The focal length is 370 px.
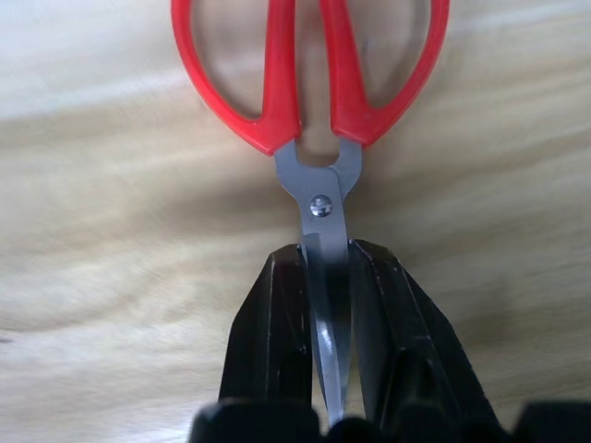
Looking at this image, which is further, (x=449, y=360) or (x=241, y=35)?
(x=241, y=35)

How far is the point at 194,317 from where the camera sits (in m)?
0.116

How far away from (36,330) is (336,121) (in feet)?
0.380

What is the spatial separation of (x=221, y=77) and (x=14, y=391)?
12.1 cm

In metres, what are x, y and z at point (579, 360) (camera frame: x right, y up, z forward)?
(0.088, -0.043, 0.111)

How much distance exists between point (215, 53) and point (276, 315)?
93 mm

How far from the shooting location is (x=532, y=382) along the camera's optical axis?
0.110 metres

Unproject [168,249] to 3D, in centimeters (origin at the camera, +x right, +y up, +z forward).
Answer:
(-4.1, -0.9, 11.9)

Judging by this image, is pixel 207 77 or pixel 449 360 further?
pixel 207 77

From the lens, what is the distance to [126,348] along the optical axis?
115 millimetres

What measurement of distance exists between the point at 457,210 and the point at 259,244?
2.55 inches

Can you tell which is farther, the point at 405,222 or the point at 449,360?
the point at 405,222

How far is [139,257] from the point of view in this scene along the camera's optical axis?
118mm

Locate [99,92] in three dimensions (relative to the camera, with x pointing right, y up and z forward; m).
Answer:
(-0.068, 0.045, 0.125)

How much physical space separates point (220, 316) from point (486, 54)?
12.3 centimetres

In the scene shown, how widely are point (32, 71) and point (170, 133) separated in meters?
0.053

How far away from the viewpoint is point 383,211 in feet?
0.384

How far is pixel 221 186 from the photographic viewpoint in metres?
0.121

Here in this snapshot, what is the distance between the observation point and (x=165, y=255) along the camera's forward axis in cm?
11.8

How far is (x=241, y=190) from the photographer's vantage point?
12.0 cm

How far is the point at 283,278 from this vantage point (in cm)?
8.1
